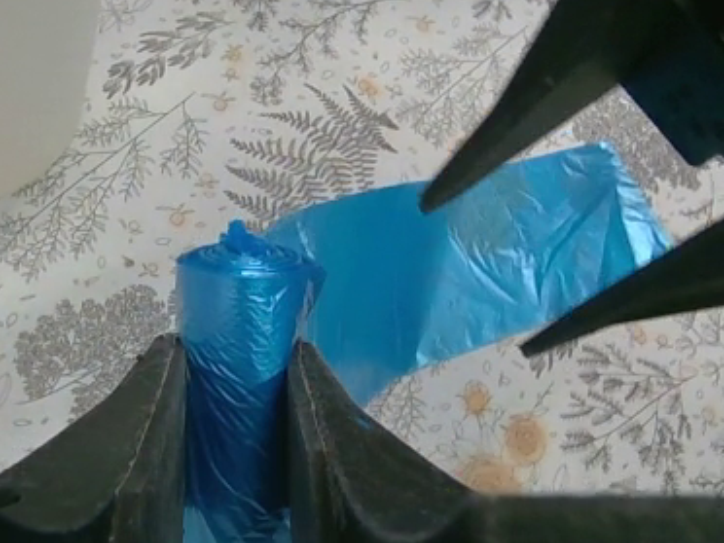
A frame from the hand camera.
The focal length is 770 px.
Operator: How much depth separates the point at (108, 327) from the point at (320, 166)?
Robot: 8.8 cm.
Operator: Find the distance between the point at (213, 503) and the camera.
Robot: 12.9 cm.
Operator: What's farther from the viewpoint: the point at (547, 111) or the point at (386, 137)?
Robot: The point at (386, 137).
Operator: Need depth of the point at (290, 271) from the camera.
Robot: 13.2 cm.
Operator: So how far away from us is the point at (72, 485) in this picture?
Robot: 7.4 cm.
